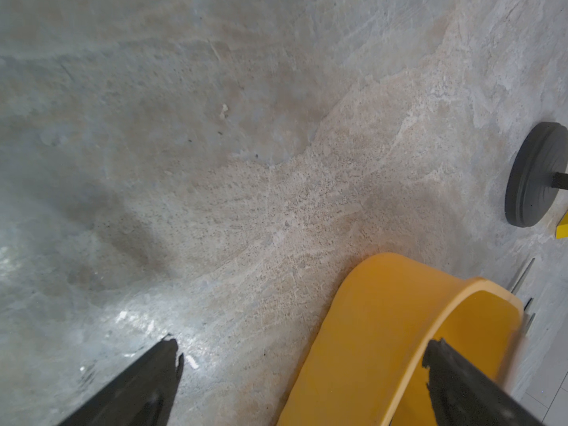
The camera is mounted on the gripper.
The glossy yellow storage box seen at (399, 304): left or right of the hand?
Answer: right
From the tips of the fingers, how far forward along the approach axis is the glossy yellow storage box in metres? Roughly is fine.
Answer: 0.04
